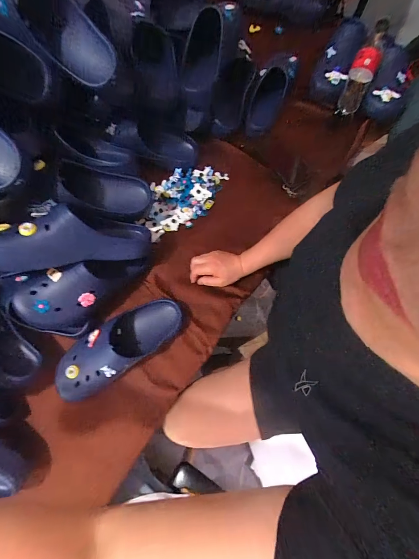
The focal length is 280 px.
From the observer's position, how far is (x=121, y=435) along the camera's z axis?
56.6cm

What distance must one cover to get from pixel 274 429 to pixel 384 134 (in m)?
0.845

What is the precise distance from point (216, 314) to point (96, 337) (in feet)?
0.842

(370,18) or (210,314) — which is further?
(370,18)

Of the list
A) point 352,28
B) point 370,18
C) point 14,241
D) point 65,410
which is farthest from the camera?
point 370,18

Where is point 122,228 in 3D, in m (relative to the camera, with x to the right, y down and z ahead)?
(-0.183, -0.107, 0.592)

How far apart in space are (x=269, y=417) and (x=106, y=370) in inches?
14.26

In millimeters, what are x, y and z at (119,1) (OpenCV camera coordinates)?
(-191, -592, 599)

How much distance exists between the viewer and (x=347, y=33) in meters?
0.757

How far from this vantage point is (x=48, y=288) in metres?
0.532

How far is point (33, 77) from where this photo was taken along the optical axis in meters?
0.520

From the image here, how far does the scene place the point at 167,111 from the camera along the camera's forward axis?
0.645 metres

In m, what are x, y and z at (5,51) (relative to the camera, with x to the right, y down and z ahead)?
(-0.346, -0.386, 0.476)

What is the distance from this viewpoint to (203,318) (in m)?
0.640

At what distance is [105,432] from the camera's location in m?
0.571

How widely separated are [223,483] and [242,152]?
46.70 inches

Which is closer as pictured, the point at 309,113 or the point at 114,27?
the point at 114,27

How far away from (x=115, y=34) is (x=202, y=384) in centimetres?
78.9

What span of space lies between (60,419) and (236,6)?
3.367 feet

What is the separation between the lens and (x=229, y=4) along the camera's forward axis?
0.664m

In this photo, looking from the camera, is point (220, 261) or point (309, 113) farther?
point (309, 113)

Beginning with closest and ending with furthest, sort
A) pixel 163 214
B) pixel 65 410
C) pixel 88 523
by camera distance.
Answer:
1. pixel 88 523
2. pixel 65 410
3. pixel 163 214

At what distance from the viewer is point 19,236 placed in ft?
1.515
